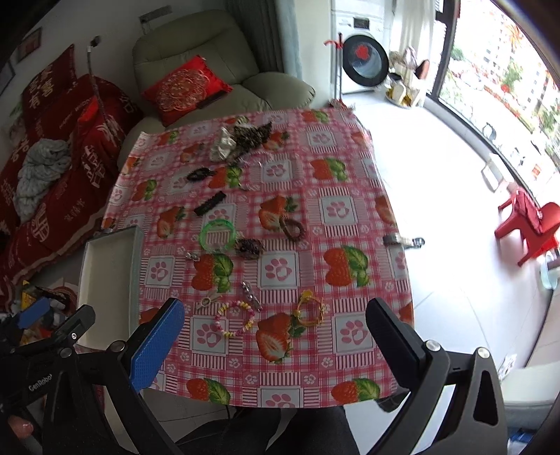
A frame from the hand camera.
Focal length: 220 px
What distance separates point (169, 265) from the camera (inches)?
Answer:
About 16.4 inches.
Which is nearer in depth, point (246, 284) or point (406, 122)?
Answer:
Point (246, 284).
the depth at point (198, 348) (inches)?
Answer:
About 13.2 inches.
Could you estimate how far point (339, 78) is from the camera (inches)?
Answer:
About 42.6 inches.
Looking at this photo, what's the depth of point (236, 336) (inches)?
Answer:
About 13.4 inches.
